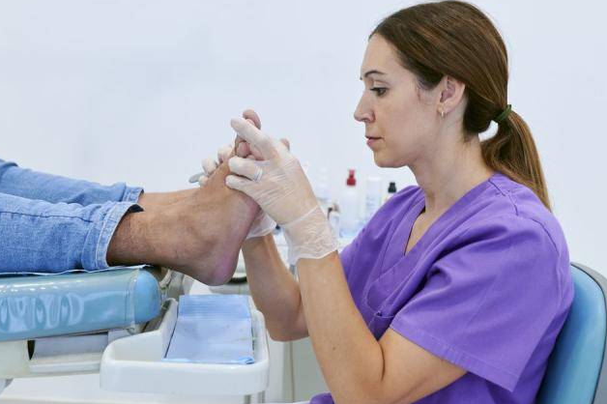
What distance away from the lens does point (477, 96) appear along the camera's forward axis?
95 centimetres

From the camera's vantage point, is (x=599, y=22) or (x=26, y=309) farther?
(x=599, y=22)

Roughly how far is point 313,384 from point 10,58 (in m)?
1.29

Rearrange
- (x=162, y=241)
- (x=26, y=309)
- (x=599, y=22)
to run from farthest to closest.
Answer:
(x=599, y=22), (x=162, y=241), (x=26, y=309)

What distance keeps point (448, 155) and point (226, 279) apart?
39 cm

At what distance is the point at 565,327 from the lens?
2.85ft

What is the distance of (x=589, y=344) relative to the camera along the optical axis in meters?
0.80

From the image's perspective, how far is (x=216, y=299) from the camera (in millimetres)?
1048

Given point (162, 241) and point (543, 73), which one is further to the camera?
point (543, 73)

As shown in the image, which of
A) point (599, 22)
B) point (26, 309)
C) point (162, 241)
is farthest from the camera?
point (599, 22)

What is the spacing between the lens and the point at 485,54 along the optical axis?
944 mm

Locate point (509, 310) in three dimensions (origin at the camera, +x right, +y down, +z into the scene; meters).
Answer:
(0.24, 0.13, 0.80)

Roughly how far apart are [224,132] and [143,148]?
25 centimetres

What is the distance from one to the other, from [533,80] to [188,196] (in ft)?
4.18

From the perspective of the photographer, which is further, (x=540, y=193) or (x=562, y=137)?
(x=562, y=137)

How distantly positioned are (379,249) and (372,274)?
7 centimetres

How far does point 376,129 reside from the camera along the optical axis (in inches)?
38.9

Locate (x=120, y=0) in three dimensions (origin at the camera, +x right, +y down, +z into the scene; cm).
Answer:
(-52, -58, 190)

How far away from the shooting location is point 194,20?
191cm

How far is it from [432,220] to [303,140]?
38.7 inches

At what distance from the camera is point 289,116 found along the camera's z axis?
6.43 ft

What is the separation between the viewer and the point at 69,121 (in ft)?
6.36

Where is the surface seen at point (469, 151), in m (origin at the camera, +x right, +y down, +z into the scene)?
(0.24, -0.07, 1.00)
